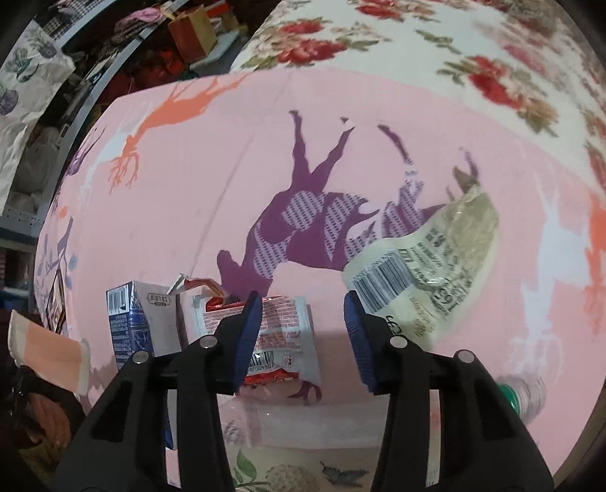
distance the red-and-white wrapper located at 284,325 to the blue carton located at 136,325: 4 inches.
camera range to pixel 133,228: 8 inches.
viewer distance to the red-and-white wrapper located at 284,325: 6 inches.
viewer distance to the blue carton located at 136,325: 5 inches.
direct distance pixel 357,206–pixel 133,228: 9 inches.
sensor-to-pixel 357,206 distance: 6 inches.
